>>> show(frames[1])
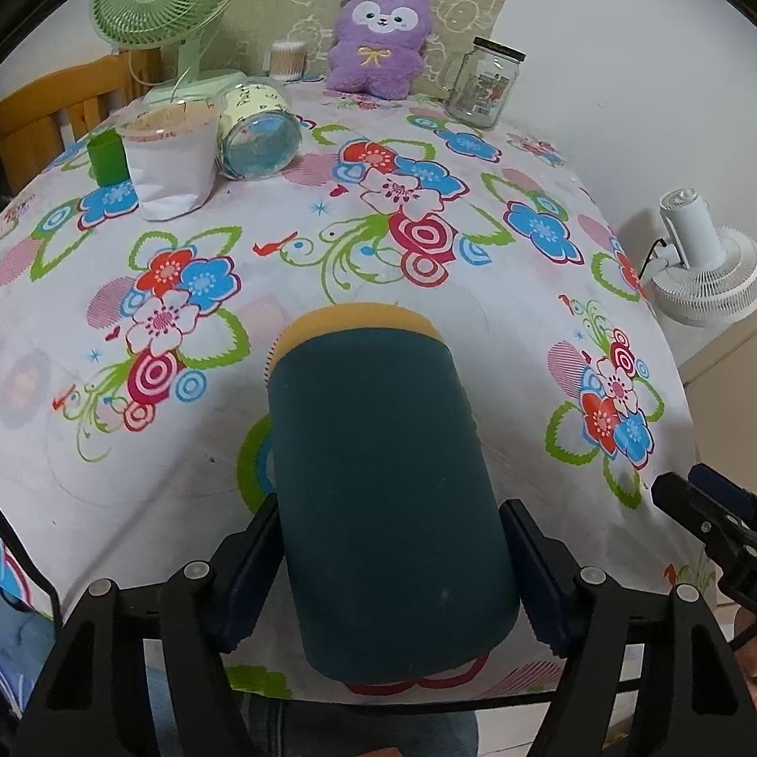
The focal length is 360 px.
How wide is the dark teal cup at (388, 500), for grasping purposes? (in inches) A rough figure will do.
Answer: approximately 2 inches
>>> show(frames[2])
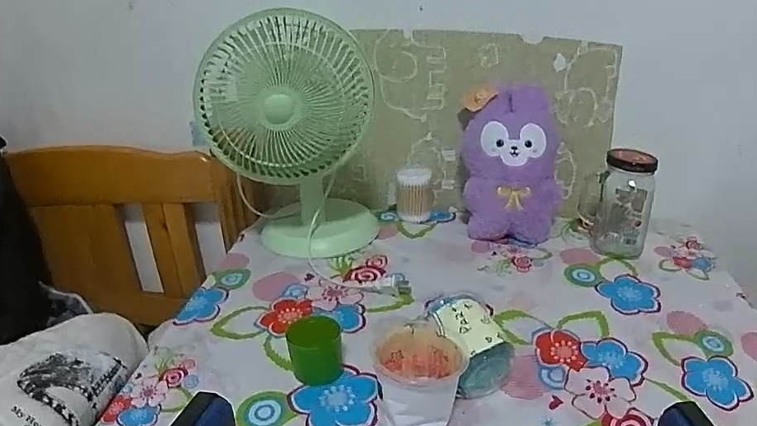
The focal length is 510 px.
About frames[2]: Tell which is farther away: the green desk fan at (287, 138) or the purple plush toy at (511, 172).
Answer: the purple plush toy
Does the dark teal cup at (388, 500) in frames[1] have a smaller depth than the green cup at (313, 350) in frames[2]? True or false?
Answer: true
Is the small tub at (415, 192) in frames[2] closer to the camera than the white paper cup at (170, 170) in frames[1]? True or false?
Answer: false
